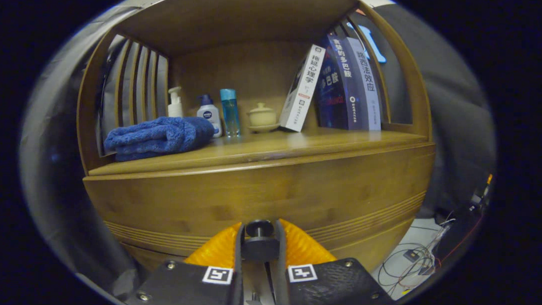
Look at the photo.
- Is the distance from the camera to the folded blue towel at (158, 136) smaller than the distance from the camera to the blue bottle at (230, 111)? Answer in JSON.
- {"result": true}
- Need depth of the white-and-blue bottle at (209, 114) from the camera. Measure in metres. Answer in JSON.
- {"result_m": 0.405}
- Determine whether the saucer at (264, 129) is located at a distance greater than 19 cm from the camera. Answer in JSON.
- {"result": true}
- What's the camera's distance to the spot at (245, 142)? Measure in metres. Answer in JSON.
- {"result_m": 0.244}
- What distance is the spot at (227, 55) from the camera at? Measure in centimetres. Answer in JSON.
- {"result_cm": 44.0}
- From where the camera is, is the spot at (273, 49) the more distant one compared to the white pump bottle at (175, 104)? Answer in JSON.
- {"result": true}
